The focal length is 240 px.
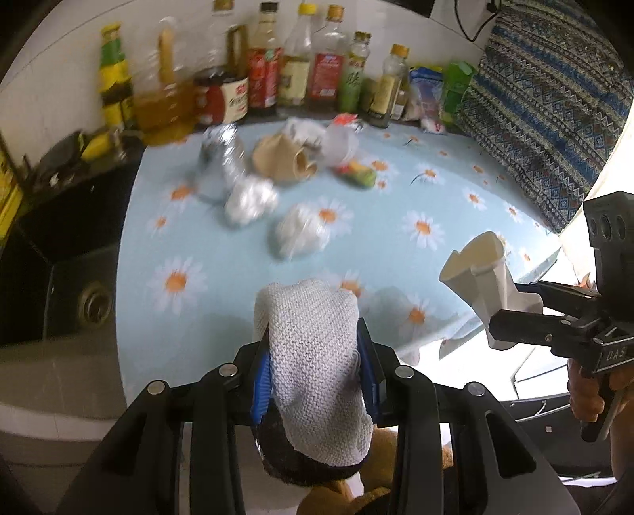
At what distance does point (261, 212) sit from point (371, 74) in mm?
451

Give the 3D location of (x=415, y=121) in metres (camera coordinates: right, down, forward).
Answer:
(0.257, -0.379, 0.528)

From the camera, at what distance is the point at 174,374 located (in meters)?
0.168

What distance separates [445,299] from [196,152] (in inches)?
16.23

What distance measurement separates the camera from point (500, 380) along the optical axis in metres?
1.031

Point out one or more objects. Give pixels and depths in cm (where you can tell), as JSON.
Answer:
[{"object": "colourful wrapper", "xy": [356, 174], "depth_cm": 31.1}, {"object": "dark sink", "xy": [80, 277]}, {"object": "daisy tablecloth", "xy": [436, 190], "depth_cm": 36.3}, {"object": "white knitted cloth", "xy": [317, 356], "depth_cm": 8.8}, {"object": "patterned cloth", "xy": [546, 111]}, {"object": "brown paper cup", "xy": [283, 158], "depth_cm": 27.1}]

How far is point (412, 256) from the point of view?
0.905 feet

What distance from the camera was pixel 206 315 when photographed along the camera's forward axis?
20.2cm

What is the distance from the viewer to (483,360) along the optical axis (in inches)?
42.94

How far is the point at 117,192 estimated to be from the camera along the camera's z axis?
0.320 m

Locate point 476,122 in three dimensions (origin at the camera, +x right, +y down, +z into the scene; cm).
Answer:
(49.6, -44.5, 54.9)

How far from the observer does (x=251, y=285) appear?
8.86 inches

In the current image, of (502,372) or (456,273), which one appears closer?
(456,273)

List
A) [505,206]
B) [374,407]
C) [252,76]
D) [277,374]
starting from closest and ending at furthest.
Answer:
1. [374,407]
2. [277,374]
3. [252,76]
4. [505,206]

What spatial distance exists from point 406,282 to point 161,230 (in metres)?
0.285

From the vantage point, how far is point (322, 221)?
0.927 feet

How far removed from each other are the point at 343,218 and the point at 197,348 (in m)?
0.213

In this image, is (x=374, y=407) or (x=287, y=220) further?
(x=287, y=220)
